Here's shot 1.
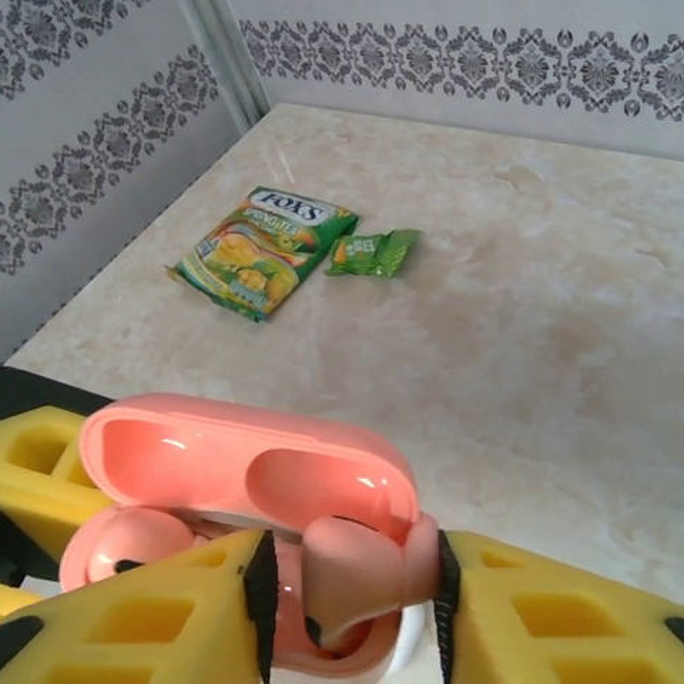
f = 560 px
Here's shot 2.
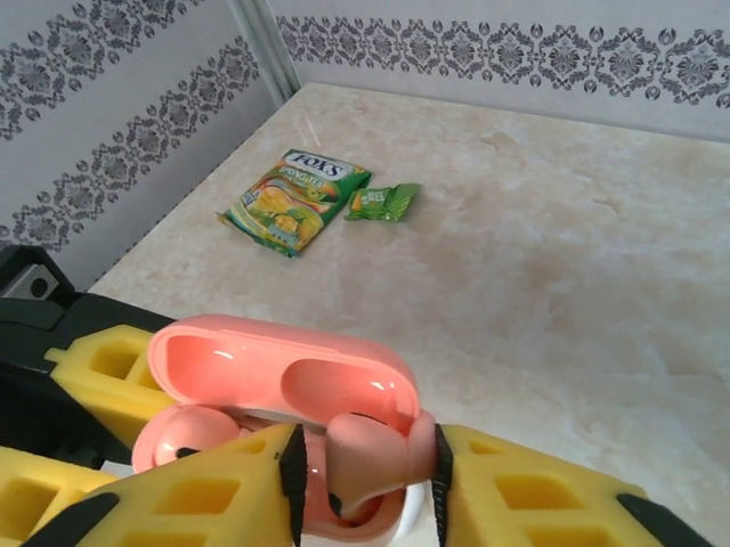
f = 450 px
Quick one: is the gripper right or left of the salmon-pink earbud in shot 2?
Right.

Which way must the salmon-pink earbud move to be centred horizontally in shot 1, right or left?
Right.

